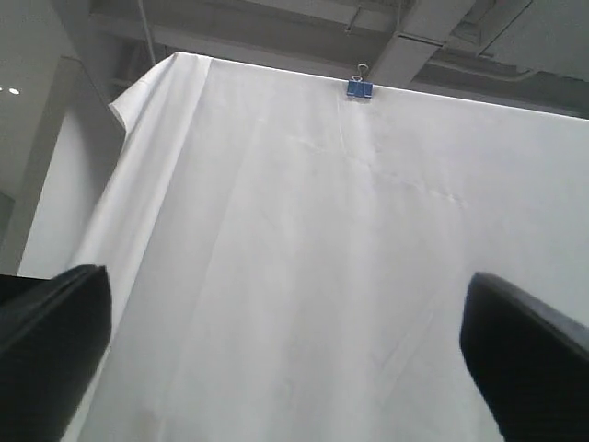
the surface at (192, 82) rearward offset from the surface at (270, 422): 34.1 centimeters
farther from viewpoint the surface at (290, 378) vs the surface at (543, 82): The surface at (543, 82)
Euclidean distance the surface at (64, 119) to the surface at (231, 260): 422.3 centimeters
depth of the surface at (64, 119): 442.1 centimeters
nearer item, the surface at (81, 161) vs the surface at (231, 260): The surface at (231, 260)
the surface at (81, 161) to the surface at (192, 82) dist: 381.8 centimeters
